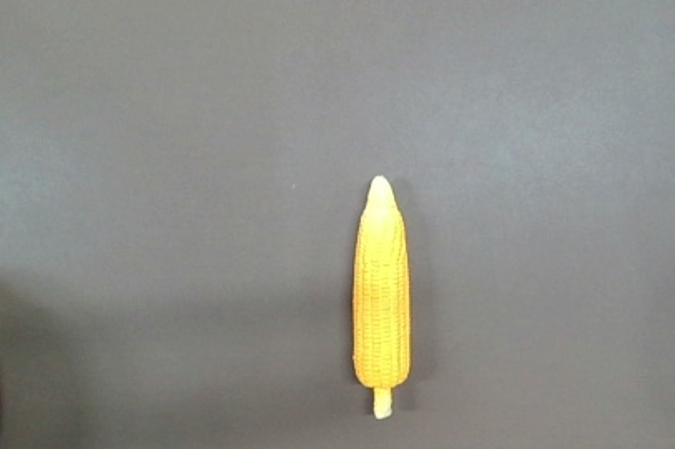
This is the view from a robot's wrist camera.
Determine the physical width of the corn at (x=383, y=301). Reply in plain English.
Around 49 millimeters across.

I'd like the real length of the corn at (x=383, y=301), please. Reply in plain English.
It comes to about 210 millimeters.

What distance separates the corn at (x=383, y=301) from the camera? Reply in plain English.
The corn at (x=383, y=301) sits about 537 millimeters away.

